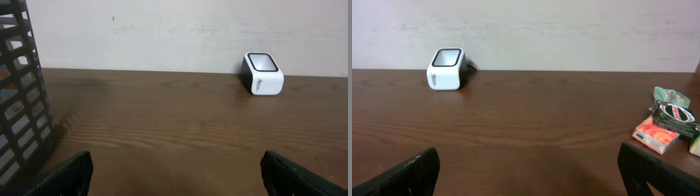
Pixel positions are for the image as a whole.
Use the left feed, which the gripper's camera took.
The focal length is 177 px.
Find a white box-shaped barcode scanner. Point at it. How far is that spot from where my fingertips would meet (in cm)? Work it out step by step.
Where the fingertips would meet: at (173, 160), depth ≈ 9.5 cm
White box-shaped barcode scanner: at (262, 73), depth ≈ 46.3 cm
Forward = object depth - fingertip depth = 46.3 - 9.5 = 36.8 cm
Right of the fingertips ≈ 23.0 cm
Down from the fingertips ≈ -9.9 cm
Straight-line distance = √(forward² + right² + down²) = √(36.8² + 23.0² + (-9.9)²) = 44.5 cm
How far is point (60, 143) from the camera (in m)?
0.322
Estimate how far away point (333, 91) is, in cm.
51.8
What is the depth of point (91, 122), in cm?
37.5
